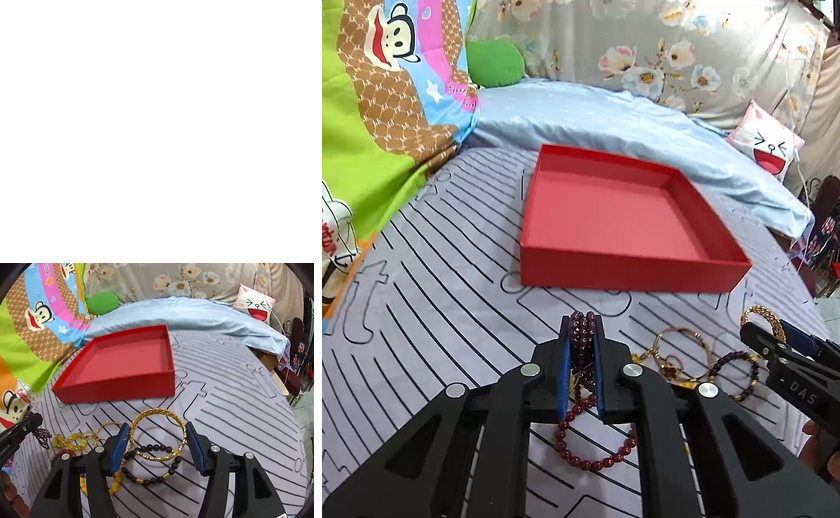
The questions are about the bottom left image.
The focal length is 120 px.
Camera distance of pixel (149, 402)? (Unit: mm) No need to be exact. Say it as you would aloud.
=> One hundred ninety-two millimetres.
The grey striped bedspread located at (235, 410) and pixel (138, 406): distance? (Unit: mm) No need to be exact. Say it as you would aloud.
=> One hundred fifty-four millimetres.
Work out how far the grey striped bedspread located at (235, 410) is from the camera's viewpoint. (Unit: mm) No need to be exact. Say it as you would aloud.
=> One hundred fifty-eight millimetres.
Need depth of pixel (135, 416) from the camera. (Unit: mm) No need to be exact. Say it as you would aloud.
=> One hundred seventy-seven millimetres.
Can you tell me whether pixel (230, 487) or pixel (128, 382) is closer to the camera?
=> Pixel (230, 487).
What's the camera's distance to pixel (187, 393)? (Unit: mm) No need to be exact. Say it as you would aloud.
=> One hundred ninety-six millimetres.
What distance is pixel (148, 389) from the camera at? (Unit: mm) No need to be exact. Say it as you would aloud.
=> One hundred eighty-four millimetres.
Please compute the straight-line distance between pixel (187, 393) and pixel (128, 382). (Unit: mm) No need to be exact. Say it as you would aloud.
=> Ninety-five millimetres.
